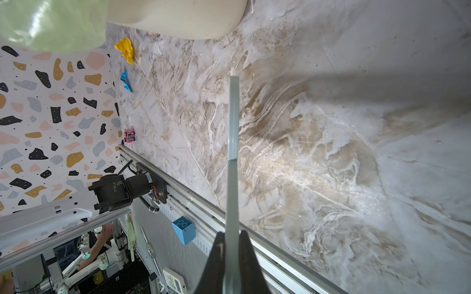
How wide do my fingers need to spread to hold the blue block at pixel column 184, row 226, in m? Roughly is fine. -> about 0.04 m
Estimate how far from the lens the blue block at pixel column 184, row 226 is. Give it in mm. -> about 405 mm
